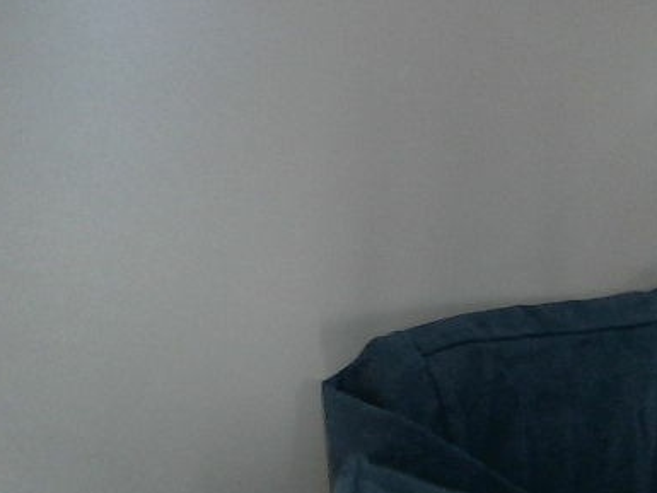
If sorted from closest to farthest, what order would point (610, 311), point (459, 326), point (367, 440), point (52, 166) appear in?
1. point (367, 440)
2. point (52, 166)
3. point (459, 326)
4. point (610, 311)

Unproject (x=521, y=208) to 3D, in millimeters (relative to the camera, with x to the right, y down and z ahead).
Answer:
(74, -14, 312)

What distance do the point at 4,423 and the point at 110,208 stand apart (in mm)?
76

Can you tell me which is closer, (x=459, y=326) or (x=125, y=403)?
(x=125, y=403)

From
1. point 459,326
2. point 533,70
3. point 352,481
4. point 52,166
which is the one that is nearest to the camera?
point 352,481

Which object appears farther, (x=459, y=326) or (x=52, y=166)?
(x=459, y=326)

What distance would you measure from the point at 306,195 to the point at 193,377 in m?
0.079

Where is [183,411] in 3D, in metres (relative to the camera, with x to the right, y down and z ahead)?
(-0.045, 0.051, 0.240)

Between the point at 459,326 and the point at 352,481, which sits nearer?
the point at 352,481

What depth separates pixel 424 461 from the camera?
0.229 meters

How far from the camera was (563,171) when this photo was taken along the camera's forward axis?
32.6 centimetres

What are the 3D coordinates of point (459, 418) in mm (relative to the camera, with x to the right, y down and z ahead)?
(45, 59, 271)

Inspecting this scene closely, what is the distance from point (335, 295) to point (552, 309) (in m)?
0.082

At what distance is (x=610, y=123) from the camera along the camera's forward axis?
34.3 cm

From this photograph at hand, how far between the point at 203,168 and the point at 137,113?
0.030 metres

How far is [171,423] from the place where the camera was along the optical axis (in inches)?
9.36

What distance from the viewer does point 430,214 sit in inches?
11.73

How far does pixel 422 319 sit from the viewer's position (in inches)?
11.03

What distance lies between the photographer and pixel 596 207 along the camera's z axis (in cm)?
32.4

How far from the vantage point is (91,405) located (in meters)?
0.232

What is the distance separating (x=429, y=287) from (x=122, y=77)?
131 mm

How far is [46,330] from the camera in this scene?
23.6cm

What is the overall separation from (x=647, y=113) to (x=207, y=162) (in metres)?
0.195
